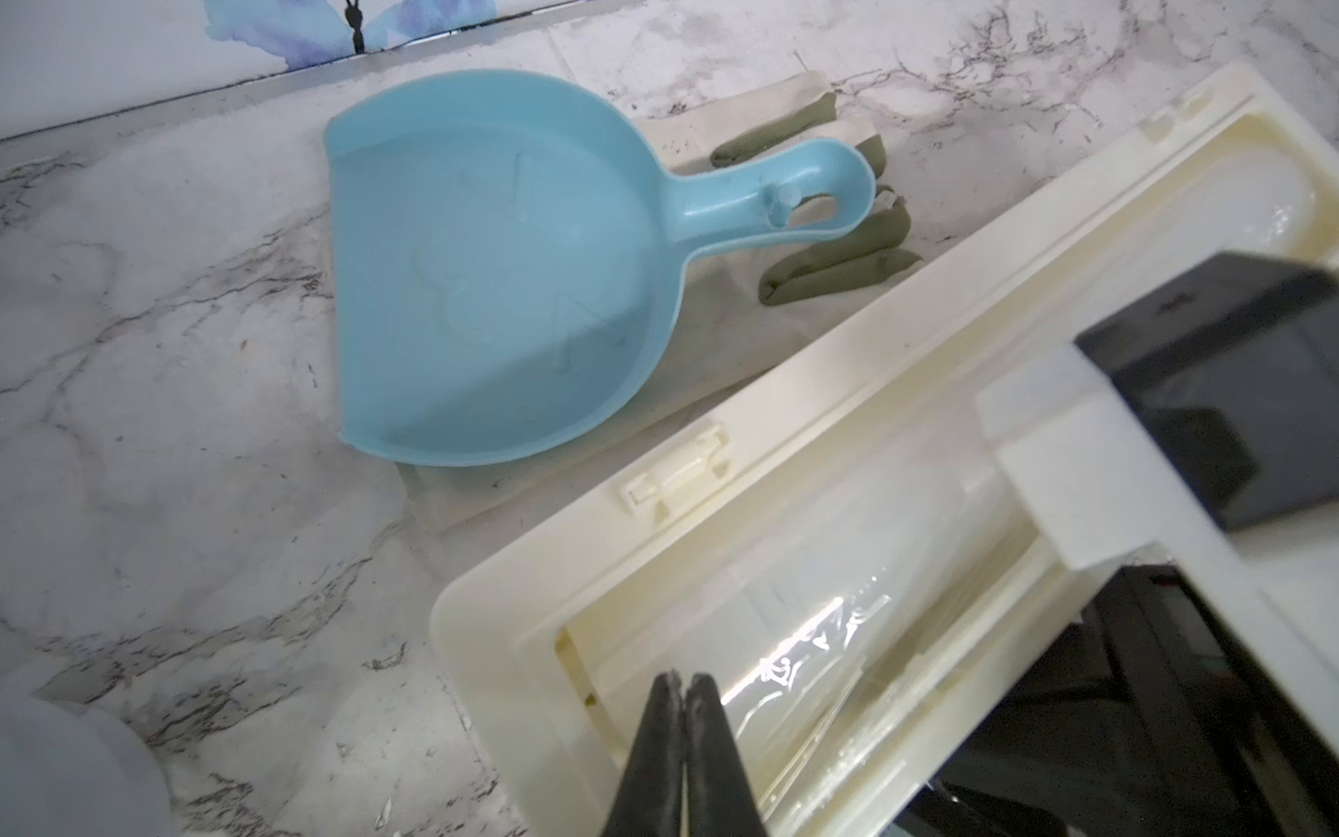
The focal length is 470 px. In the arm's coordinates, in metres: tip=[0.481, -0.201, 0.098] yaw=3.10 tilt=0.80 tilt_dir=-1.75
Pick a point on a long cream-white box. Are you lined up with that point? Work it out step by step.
Long cream-white box: at (652, 549)
Where the gripper would land if it went straight down: (676, 692)
Offset right in the picture ≈ -0.005 m
Offset up in the picture ≈ 0.027 m
Picture right, in the arm's axes = (cos(yaw), sin(yaw)) = (cos(3.10), sin(3.10)) = (-0.999, 0.042)
Picture up, in the arm's axes = (-sin(yaw), cos(yaw)) = (-0.042, -0.999)
Move = offset right * picture right + offset up * picture up = -0.005 * (-0.999, 0.042) + 0.027 * (-0.042, -0.999) = (0.004, -0.027) m
Target = tip + move = (0.481, -0.201) + (0.004, -0.027) = (0.485, -0.228) m
Length of the move = sqrt(0.004^2 + (-0.027)^2) = 0.027 m
Lined up (within 0.02 m)? 0.027 >= 0.02, so no
